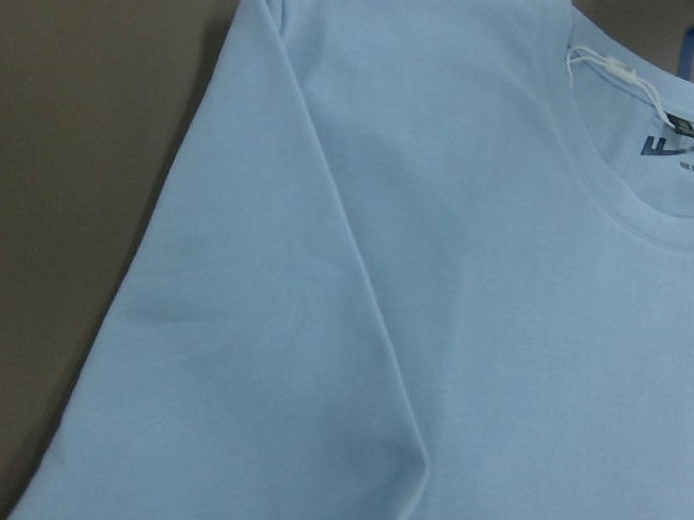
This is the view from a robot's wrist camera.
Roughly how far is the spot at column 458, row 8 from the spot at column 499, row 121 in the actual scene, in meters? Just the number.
0.056

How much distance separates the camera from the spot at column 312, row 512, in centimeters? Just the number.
22.9

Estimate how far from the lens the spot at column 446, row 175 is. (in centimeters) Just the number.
26.5

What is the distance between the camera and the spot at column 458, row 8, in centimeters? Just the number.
27.7

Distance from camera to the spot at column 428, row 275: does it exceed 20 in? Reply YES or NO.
NO

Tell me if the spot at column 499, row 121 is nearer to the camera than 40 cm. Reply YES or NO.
YES

